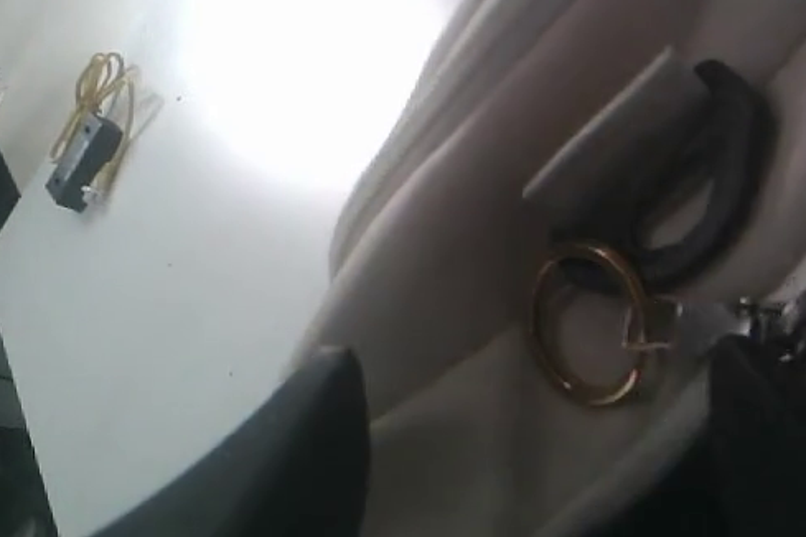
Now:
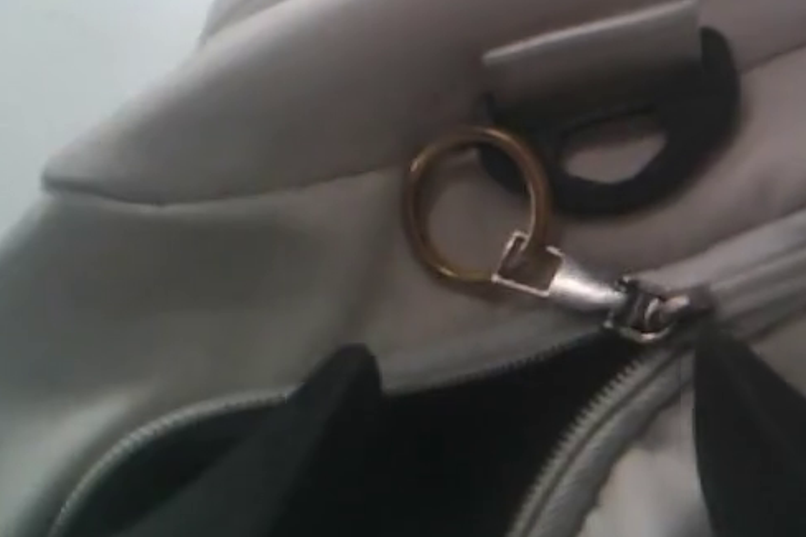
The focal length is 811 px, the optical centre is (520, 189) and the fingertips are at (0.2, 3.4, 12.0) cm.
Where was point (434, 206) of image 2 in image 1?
[561, 344]
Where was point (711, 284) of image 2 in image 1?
out of view
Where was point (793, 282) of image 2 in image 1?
out of view
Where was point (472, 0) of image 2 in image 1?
[498, 155]
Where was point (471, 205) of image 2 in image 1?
[587, 326]
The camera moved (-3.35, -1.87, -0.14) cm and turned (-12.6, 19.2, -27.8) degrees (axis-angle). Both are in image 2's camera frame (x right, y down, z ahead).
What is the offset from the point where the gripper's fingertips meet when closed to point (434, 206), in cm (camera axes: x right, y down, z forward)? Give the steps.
Same point in image 1: (561, 344)
Lens distortion: small
Corrected for the turn = (561, 344) rotated by (12.6, -19.2, 27.8) degrees = (257, 106)
Parallax in x = 257 - 434 = -177 px
Pixels from centre = 257 - 520 = -263 px
Depth = (focal length * move right - pixels from centre * move ahead) / parallax = (811 * (-3.35) - (-263) * (-0.14)) / (-177) = (-2716.85 - 36.82) / (-177) = -2753.67 / (-177) = 15.6 cm
Right of the camera = (x - centre x) * depth / focal length = (434 - 520) * 15.6 / 811 = -1.7 cm
Down from the camera = (y - centre y) * depth / focal length = (206 - 189) * 15.6 / 811 = 0.3 cm
Offset = (right, down, depth) - fingertips = (-1.7, 0.3, 15.6) - (0.2, 3.4, 12.0) = (-1.9, -3.1, 3.6) cm
Between the fingers? no
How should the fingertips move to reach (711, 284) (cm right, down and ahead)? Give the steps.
Same point in image 1: out of view, so can't triangulate
Estimated depth ~ 13.1 cm
Right of the camera = (x - centre x) * depth / focal length = (711 - 520) * 13.1 / 811 = 3.1 cm
Down from the camera = (y - centre y) * depth / focal length = (284 - 189) * 13.1 / 811 = 1.5 cm
Offset = (right, down, depth) - fingertips = (3.1, 1.5, 13.1) - (0.2, 3.4, 12.0) = (2.9, -1.9, 1.1) cm
Between the fingers? no
